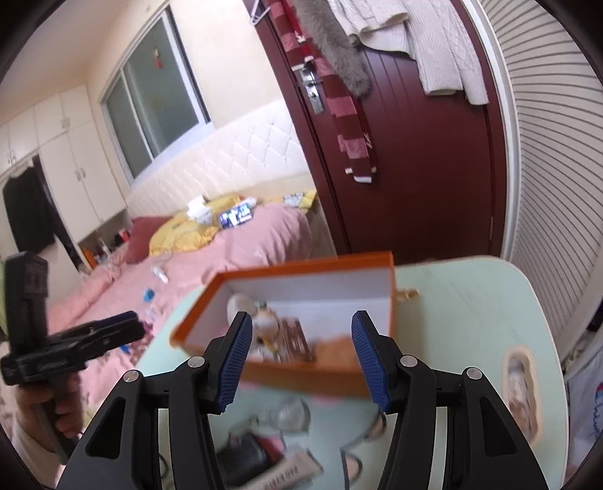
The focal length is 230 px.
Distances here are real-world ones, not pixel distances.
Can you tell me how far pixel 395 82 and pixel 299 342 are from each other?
827 mm

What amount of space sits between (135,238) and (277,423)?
1.522m

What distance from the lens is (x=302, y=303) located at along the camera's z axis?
0.986 ft

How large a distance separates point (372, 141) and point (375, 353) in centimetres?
83.5

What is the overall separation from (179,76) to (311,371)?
1.423 m

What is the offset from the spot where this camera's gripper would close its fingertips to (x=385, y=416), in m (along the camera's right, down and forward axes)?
(0.071, 0.099, 0.024)

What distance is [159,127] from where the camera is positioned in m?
1.092

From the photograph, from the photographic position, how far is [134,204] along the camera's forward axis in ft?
5.295

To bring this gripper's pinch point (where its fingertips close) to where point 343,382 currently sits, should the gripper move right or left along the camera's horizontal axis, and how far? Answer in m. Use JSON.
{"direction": "right", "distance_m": 0.031}

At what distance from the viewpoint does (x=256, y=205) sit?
106.6 centimetres

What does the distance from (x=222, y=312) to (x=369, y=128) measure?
30.01 inches

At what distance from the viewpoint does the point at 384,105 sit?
64.5 cm

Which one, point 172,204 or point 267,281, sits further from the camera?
point 172,204

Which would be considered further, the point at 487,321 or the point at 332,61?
the point at 332,61

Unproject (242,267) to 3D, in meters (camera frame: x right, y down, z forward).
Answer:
(-0.165, 0.030, 0.652)

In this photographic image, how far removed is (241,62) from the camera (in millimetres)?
711

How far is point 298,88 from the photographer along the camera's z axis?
2.345ft

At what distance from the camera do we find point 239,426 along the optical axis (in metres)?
0.185

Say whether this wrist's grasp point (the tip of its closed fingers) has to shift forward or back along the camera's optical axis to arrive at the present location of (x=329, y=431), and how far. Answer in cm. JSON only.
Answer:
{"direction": "forward", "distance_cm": 3.0}

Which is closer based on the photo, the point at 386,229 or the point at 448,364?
the point at 448,364

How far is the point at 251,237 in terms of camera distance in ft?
2.581

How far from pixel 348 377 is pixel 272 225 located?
68.6cm

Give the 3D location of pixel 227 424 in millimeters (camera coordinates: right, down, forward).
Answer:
(-78, 177, 190)

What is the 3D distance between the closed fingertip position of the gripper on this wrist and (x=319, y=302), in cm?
16.4

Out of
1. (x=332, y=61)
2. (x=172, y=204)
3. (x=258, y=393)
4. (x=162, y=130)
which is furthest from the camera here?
(x=172, y=204)

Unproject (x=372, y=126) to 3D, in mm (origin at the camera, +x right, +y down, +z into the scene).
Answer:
(254, -462, 709)

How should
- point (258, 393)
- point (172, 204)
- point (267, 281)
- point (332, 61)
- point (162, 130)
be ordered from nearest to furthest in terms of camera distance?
point (258, 393), point (267, 281), point (332, 61), point (162, 130), point (172, 204)
